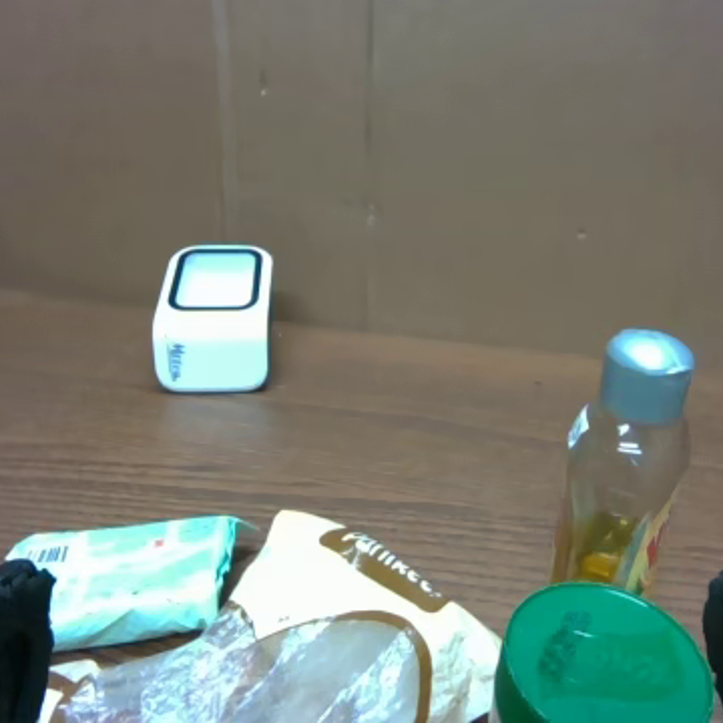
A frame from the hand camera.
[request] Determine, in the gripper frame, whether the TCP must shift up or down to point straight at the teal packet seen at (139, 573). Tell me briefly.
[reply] Shift down.
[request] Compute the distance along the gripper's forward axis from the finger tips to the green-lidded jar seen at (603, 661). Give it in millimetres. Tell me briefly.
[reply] 76 mm along the approach axis.
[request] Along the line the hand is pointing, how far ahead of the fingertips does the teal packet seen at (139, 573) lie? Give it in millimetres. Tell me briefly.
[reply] About 168 mm, forward only.
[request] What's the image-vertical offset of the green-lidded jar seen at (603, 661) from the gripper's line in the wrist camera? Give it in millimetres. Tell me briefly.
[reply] Should be 102 mm down.
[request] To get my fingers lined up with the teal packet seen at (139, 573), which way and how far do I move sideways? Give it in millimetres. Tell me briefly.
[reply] Close to 123 mm left.
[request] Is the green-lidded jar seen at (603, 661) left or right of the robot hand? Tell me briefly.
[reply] Right, as far as I can tell.
